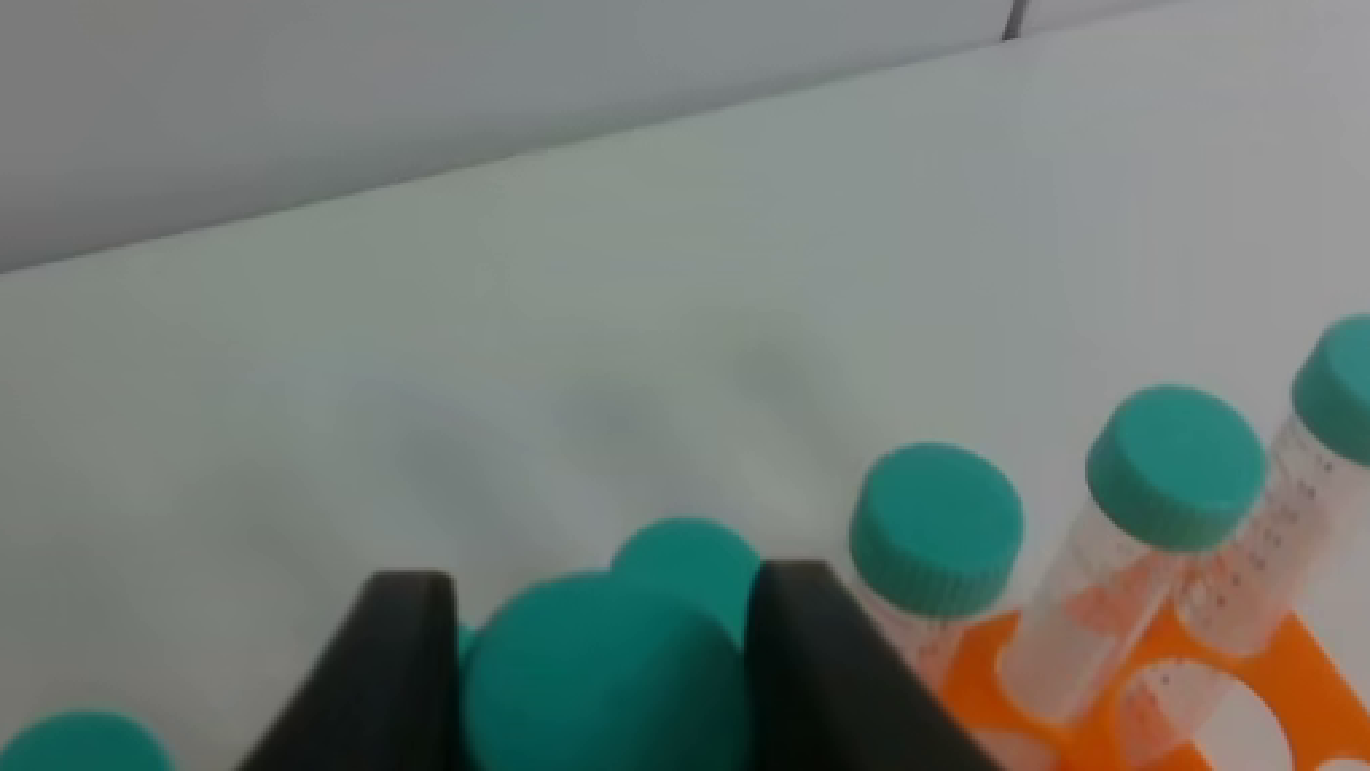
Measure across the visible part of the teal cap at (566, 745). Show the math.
Actual size: about 1.8 cm
Opposite edges: (464, 743), (748, 751)
Apparent size = sqrt((748 - 464)^2 + (751 - 743)^2) = 284 px
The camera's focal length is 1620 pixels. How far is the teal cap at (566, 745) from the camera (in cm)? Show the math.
Distance from the camera = focal length * actual size / apparent size = 1620 * 1.8 / 284 = 10.3 cm
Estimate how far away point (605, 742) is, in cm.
10.4
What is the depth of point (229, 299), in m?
0.38
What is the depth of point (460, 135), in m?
0.42
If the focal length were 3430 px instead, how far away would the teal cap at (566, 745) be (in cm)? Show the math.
Distance from the camera = focal length * actual size / apparent size = 3430 * 1.8 / 284 = 21.7 cm
